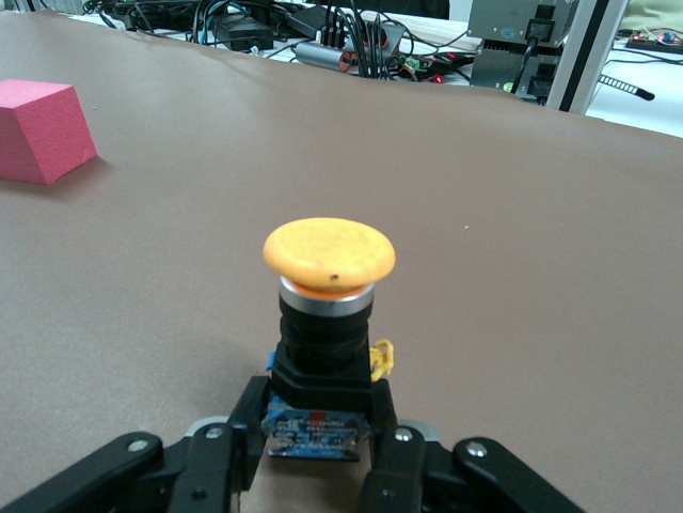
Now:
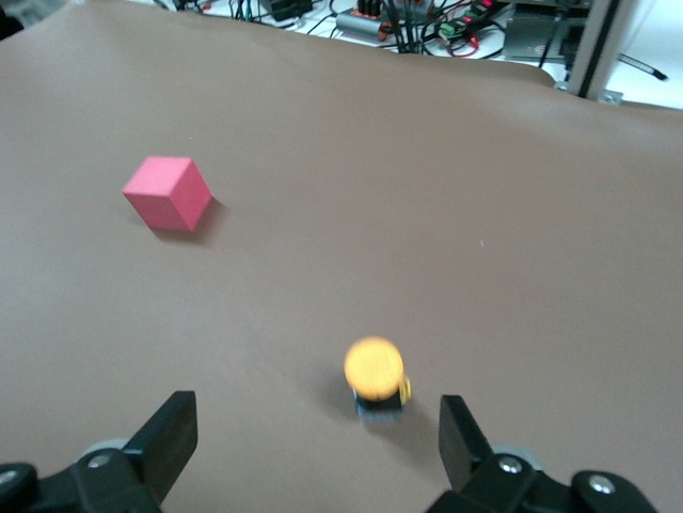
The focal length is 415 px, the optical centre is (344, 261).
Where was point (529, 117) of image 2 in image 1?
[506, 128]
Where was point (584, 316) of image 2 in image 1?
[628, 316]
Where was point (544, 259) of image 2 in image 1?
[553, 248]
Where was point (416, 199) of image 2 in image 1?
[376, 179]
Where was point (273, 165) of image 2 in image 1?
[194, 137]
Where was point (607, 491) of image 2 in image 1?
on the gripper
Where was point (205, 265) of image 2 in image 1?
[49, 221]
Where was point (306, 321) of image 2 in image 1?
[189, 297]
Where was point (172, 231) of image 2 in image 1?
[18, 182]
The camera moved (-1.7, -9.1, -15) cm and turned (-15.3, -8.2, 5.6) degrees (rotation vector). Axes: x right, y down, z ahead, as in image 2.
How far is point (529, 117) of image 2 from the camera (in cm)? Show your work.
Match in image 1: (506, 128)
Lens distortion: small
Corrected for the turn = (506, 128) rotated by (15.3, 8.2, -5.6) degrees = (587, -49)
Disparity in y = -49 - 117 = -166 px
Pixels from centre = -49 - 261 = -310 px
Depth = (focal length * move down - pixels from centre * move ahead) / disparity = (415 * (-9.1) - (-310) * (-15)) / (-166) = (-3776.5 - 4650) / (-166) = -8426.5 / (-166) = 50.8 cm
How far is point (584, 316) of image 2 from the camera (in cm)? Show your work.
Match in image 1: (628, 316)
Lens distortion: small
Corrected for the turn = (628, 316) rotated by (15.3, 8.2, -5.6) degrees = (728, 169)
Disparity in y = 169 - 316 = -147 px
Pixels from centre = 169 - 261 = -92 px
Depth = (focal length * move down - pixels from centre * move ahead) / disparity = (415 * (-9.1) - (-92) * (-15)) / (-147) = (-3776.5 - 1380) / (-147) = -5156.5 / (-147) = 35.1 cm
